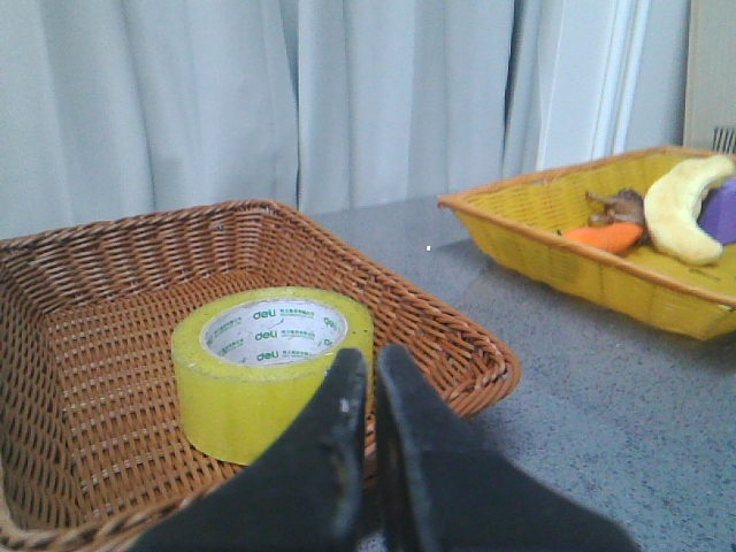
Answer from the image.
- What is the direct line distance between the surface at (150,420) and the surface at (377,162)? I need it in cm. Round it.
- Approximately 49 centimeters
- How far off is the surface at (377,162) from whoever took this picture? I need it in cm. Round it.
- Approximately 74 centimeters
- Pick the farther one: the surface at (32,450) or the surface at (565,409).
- The surface at (565,409)
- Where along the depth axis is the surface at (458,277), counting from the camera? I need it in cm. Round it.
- Approximately 54 centimeters
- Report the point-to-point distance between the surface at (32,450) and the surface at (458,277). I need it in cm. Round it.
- Approximately 37 centimeters
